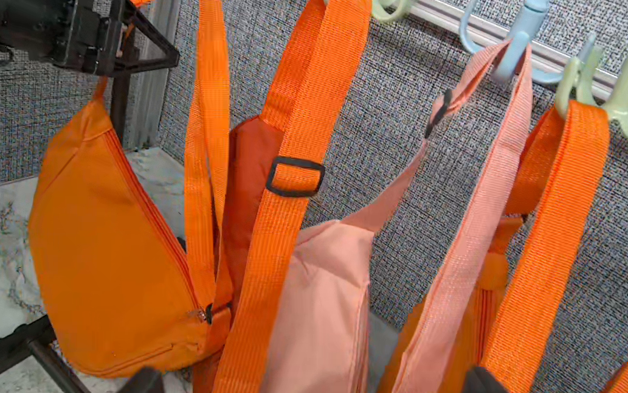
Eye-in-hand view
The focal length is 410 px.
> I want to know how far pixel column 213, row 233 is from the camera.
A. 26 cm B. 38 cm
B
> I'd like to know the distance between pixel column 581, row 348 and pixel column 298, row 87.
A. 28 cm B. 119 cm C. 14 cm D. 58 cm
D
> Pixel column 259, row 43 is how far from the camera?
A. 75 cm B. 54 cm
A
